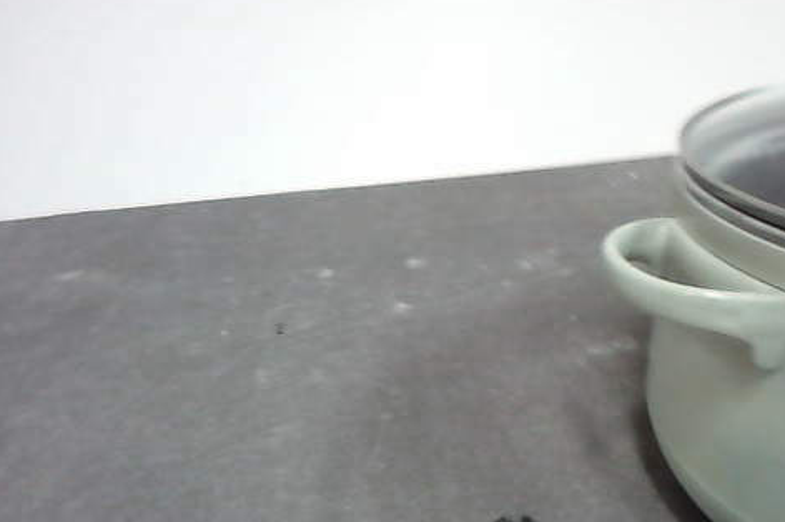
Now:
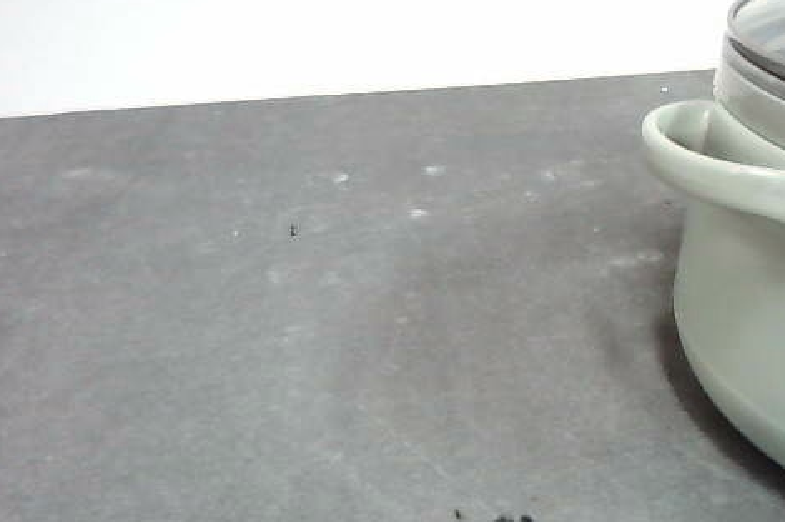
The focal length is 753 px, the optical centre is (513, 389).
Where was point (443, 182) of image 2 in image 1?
[424, 274]
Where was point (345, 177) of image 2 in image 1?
[329, 272]
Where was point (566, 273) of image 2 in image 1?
[544, 364]
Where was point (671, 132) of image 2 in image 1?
[630, 251]
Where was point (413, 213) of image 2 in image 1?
[396, 307]
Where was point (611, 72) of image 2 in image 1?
[583, 161]
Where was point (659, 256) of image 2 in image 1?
[633, 344]
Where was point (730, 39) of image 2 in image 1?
[681, 159]
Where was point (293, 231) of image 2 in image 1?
[280, 329]
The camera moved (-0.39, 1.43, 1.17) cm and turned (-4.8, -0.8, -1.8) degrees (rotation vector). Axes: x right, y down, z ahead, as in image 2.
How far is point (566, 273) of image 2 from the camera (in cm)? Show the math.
Same point in image 1: (544, 364)
Lens distortion: small
Without the rotation = (544, 364) rotated by (4.8, 0.8, 1.8) degrees = (557, 302)
Disparity in y = 302 - 273 = 29 px
Pixels from centre = 302 - 389 = -87 px
Depth = (focal length · move down - pixels from centre · move ahead) / disparity = (753 · 1.43 - (-87) · 1.17) / 29 = (1076.79 - (-101.79)) / 29 = 1178.58 / 29 = 40.6 cm
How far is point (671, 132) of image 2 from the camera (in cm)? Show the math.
Same point in image 1: (630, 251)
Lens distortion: small
Without the rotation = (630, 251) rotated by (4.8, 0.8, 1.8) degrees = (649, 188)
Disparity in y = 188 - 132 = 56 px
Pixels from centre = 188 - 389 = -201 px
Depth = (focal length · move down - pixels from centre · move ahead) / disparity = (753 · 1.43 - (-201) · 1.17) / 56 = (1076.79 - (-235.17)) / 56 = 1311.96 / 56 = 23.4 cm
